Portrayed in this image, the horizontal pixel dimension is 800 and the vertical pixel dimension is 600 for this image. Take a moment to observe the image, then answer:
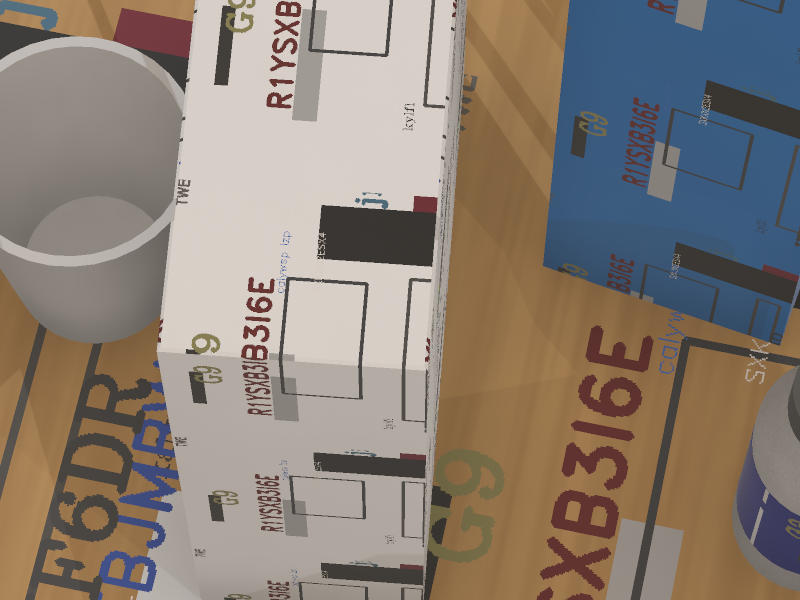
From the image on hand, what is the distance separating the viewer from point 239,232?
2.606 ft

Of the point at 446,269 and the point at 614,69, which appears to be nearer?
the point at 614,69

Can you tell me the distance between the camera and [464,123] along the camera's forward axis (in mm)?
1015

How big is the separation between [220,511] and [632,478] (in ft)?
0.464

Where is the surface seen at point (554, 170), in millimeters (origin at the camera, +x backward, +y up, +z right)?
(-935, 35, 42)

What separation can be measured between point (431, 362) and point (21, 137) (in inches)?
7.46

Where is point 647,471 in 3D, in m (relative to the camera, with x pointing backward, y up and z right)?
(-0.975, -0.048, 0.070)

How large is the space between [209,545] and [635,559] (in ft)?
0.416

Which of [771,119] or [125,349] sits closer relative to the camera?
[771,119]

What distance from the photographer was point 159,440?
3.209ft

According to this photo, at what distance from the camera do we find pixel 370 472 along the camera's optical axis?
0.850 metres

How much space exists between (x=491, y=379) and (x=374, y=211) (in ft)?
0.643

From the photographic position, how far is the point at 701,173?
0.904 metres

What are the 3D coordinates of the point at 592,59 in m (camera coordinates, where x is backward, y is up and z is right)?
(-0.867, 0.060, 0.048)

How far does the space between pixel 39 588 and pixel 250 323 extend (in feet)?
0.663

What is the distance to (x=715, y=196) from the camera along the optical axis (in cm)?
91.3

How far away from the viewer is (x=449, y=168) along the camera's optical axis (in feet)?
2.894

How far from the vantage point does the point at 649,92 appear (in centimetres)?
87.2

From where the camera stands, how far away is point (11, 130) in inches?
37.60
